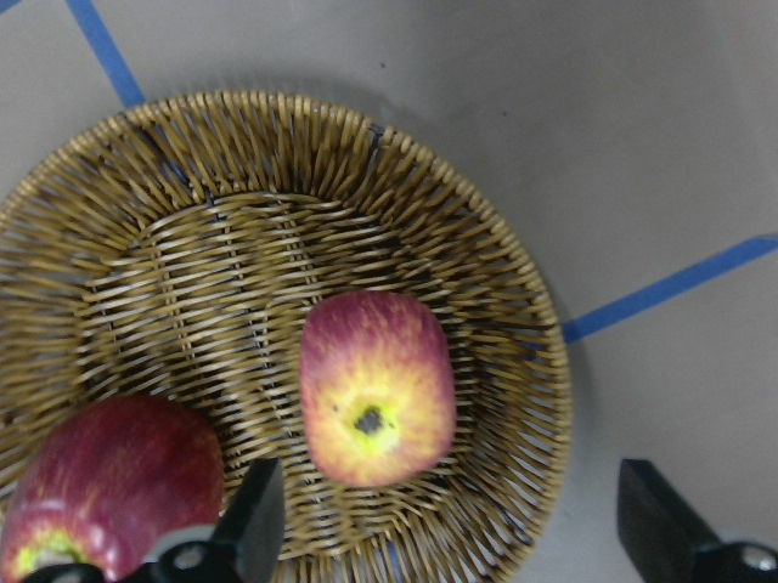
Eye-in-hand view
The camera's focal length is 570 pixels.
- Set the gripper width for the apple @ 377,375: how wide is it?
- 6.1 cm
